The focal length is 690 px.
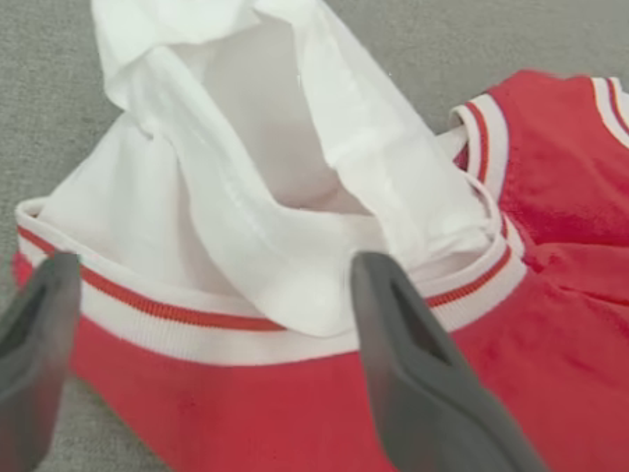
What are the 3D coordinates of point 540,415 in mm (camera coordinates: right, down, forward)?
(58, 46, 191)

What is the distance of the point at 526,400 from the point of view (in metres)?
0.19

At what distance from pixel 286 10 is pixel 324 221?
0.160 feet

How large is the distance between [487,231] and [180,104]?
0.09 metres

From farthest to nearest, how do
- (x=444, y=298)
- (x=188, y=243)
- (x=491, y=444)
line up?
(x=444, y=298)
(x=188, y=243)
(x=491, y=444)

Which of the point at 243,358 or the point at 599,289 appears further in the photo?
the point at 599,289

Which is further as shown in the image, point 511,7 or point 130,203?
point 511,7

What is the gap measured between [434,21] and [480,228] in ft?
0.58

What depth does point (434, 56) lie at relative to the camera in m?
0.31

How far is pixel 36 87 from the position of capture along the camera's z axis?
22.4cm

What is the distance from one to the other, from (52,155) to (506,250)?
0.14 m

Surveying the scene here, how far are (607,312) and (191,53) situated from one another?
0.14 meters

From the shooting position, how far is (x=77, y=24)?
249mm

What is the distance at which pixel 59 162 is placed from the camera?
0.21m

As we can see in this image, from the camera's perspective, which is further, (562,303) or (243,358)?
(562,303)

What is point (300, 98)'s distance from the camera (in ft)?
0.54

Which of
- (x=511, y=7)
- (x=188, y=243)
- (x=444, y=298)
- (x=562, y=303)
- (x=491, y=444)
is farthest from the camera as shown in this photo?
(x=511, y=7)

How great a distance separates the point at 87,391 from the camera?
0.18m

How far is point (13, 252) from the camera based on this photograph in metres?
0.19

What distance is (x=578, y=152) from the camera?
255 mm

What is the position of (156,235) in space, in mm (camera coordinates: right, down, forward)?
(-36, 0, 155)

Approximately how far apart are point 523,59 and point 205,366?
0.24 meters

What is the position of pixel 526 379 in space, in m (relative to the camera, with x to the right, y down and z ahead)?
(0.055, 0.038, 0.194)
